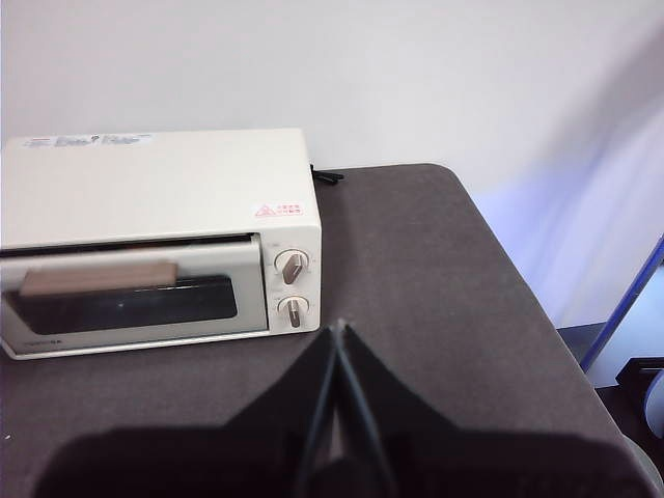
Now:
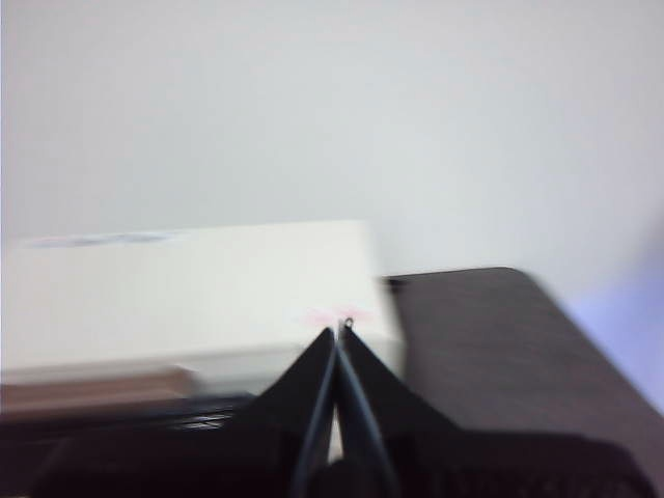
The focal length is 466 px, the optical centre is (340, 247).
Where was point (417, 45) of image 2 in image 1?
out of view
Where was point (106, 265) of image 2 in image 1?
[92, 164]
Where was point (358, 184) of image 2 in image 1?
[305, 87]
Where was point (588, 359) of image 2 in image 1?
[479, 241]
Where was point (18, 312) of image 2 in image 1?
[31, 202]
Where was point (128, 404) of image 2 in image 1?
[129, 269]
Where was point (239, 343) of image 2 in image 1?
[206, 229]
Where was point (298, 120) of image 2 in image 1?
[249, 26]
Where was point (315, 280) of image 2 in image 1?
[262, 182]
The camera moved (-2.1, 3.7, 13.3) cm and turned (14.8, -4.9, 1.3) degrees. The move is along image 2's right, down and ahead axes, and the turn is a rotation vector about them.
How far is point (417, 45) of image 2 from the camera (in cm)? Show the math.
Match in image 1: out of view, so can't triangulate
Depth by eye ≈ 62.6 cm
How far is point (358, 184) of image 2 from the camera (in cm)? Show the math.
Match in image 1: (305, 87)
Lens distortion: small
With the camera's turn undone = (305, 87) rotated by (-14.8, 4.9, -1.3) degrees = (344, 214)
Parallax in y = 214 − 184 = 30 px
Pixels from centre = 214 − 247 = -33 px
Depth = (focal length × move down − pixels from centre × move ahead) / parallax = (466 × 3.7 − (-33) × 13.3) / 30 = (1724.2 − (-438.9)) / 30 = 2163.1 / 30 = 72.1 cm
